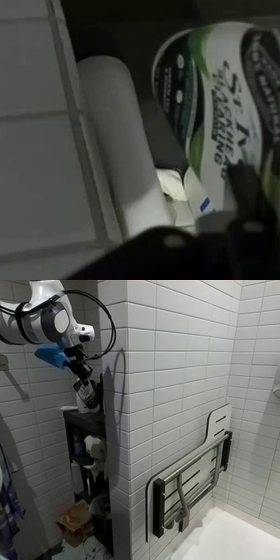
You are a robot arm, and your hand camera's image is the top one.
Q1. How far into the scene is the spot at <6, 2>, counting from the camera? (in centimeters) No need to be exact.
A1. 33 centimeters

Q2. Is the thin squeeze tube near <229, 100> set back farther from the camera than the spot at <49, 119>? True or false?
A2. False

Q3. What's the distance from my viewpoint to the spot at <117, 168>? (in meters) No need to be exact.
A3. 0.31 meters

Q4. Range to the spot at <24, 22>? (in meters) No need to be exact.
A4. 0.32 meters

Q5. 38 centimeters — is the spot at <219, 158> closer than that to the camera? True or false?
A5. True

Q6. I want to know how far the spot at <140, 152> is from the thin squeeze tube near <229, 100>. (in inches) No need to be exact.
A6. 7 inches

